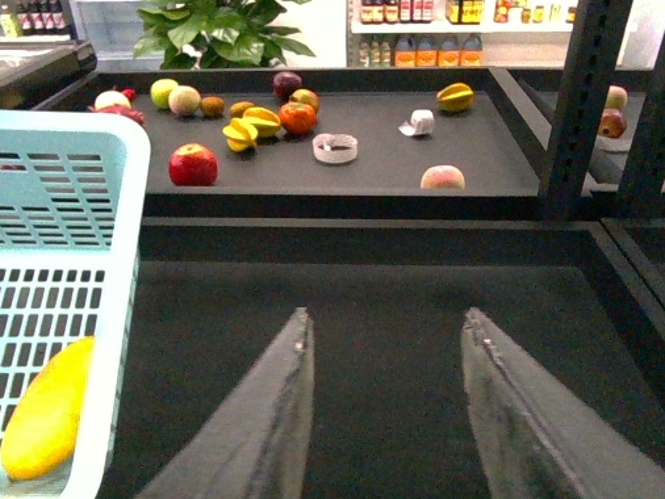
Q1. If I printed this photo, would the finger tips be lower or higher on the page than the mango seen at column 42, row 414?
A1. higher

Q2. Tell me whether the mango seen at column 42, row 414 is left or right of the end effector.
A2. left

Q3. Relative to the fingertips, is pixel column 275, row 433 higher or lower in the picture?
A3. lower

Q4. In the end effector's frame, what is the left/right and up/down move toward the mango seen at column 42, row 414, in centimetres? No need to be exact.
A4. left 24cm, down 28cm

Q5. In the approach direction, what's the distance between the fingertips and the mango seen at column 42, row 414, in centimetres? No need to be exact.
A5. roughly 20cm

